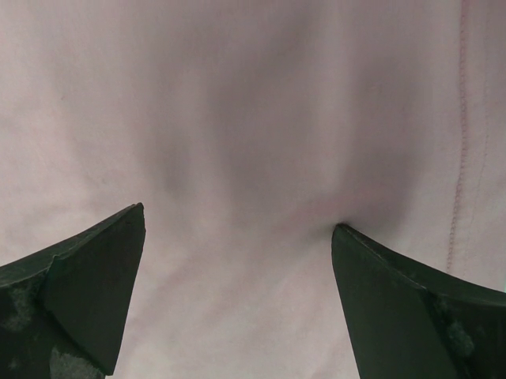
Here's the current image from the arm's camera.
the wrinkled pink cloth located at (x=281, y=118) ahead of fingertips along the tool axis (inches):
1.1
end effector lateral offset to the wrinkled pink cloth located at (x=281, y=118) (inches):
right: 0.8
